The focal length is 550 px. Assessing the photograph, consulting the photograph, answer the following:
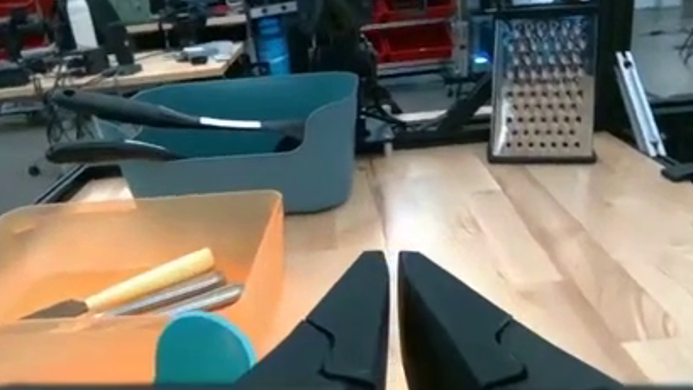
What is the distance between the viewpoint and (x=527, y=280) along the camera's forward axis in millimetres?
452

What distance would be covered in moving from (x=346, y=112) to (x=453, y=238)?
174 mm

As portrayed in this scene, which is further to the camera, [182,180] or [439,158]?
[439,158]

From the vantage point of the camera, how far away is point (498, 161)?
0.713 m

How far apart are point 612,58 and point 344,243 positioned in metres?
0.482

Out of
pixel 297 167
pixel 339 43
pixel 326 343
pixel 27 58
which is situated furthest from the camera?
pixel 27 58

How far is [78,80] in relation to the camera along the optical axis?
88.48 inches

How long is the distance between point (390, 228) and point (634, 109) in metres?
0.401

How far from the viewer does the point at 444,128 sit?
0.797m

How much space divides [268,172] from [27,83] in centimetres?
212.1

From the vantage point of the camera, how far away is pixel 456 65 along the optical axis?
5.459 meters

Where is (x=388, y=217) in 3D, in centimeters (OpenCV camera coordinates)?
(4.5, 2.4, 58.7)

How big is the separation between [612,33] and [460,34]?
493.6 centimetres

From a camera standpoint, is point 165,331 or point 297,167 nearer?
point 165,331

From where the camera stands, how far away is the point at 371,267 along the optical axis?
98 mm

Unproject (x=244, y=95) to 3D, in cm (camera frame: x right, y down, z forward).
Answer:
(-13.2, -12.8, 70.7)

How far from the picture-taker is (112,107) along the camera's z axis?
589 mm

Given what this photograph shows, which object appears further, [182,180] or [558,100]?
[558,100]

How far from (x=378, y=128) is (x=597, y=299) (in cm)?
45.2

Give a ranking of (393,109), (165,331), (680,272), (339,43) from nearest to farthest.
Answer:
(165,331) < (680,272) < (339,43) < (393,109)

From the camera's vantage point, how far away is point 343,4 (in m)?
0.515

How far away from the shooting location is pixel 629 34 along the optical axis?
732 millimetres

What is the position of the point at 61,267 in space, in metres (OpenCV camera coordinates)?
(-0.255, 0.064, 0.488)
